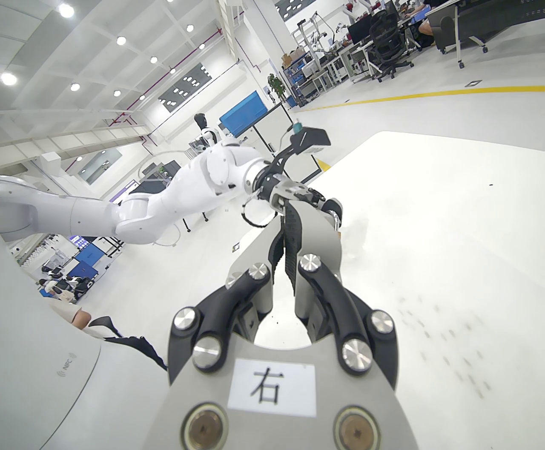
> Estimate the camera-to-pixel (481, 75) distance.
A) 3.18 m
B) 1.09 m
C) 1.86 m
C
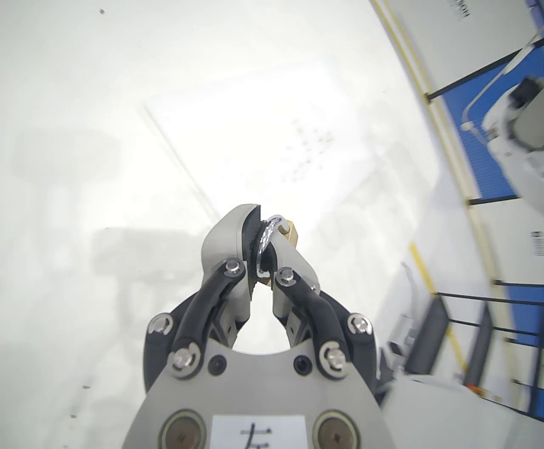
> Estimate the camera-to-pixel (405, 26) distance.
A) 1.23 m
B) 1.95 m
B
